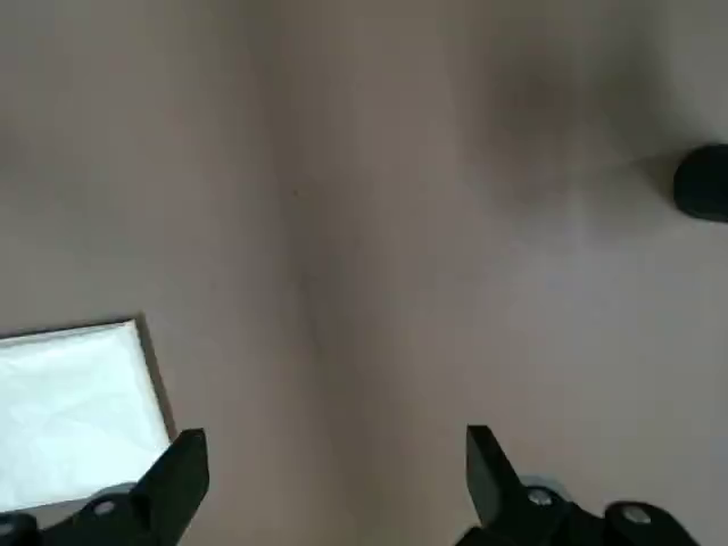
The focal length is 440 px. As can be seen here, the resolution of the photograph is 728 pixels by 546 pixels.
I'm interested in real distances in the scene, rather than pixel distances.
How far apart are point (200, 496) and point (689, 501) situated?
82.4cm

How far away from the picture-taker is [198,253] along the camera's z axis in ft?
1.863

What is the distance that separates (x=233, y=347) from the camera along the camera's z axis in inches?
23.60

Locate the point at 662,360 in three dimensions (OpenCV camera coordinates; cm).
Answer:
(42.1, 12.1, 62.0)

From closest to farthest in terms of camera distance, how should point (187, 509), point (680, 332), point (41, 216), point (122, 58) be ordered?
point (187, 509) → point (122, 58) → point (41, 216) → point (680, 332)

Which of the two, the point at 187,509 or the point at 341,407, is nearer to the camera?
the point at 187,509

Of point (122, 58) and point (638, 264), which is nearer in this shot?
point (122, 58)

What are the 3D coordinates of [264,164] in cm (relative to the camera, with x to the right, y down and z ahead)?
(-12.5, -13.7, 54.4)

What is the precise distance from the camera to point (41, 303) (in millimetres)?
579

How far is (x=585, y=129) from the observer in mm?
542

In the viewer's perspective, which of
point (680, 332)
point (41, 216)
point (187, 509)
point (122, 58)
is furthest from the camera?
point (680, 332)

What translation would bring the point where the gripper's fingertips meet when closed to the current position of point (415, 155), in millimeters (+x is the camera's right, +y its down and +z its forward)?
(71, -203, 390)

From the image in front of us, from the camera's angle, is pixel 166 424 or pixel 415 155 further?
pixel 166 424

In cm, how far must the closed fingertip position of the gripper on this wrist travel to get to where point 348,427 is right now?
50.5

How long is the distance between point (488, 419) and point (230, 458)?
0.380m

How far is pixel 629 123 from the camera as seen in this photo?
542mm

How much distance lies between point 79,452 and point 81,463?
19 mm

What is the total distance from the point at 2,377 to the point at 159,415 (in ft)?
0.701

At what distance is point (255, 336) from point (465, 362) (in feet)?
0.957

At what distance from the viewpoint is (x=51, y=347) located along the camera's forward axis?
1.927 feet

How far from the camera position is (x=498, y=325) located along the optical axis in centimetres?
60.1

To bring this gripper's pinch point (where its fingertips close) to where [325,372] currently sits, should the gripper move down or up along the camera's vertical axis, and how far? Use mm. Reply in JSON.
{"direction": "down", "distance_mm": 81}

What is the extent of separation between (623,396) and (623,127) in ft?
1.224

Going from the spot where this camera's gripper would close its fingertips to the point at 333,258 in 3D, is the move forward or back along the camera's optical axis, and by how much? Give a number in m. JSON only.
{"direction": "forward", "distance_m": 0.418}

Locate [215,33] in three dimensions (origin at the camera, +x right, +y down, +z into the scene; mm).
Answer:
(-174, -281, 508)

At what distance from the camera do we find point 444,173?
0.551 m

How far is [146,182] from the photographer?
546 millimetres
